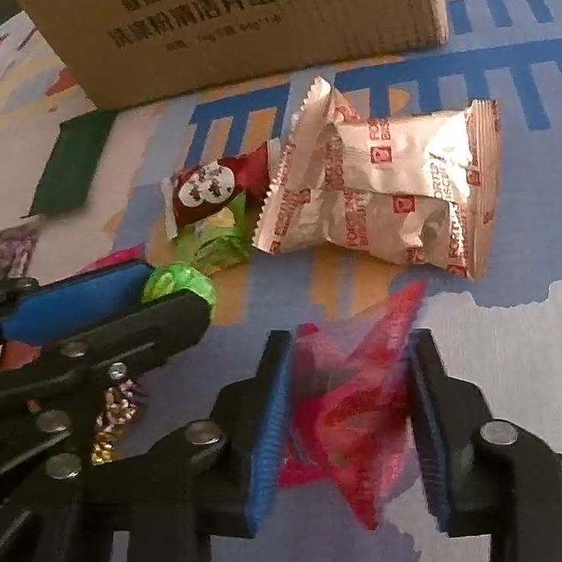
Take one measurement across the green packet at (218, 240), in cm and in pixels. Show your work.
Real span ≈ 2.2 cm
Edges: (204, 218), (234, 265)
Span in pixels = √((234 − 204)² + (265 − 218)²) = 56 px
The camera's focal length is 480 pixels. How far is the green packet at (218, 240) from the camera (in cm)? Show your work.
Depth = focal length × real span / span in pixels = 480 × 2.2 / 56 = 18.9 cm
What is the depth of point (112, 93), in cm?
27.3
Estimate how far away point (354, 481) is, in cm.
10.2
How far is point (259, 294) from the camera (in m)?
0.18
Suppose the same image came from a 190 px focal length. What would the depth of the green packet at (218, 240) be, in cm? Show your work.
Depth = focal length × real span / span in pixels = 190 × 2.2 / 56 = 7.5 cm
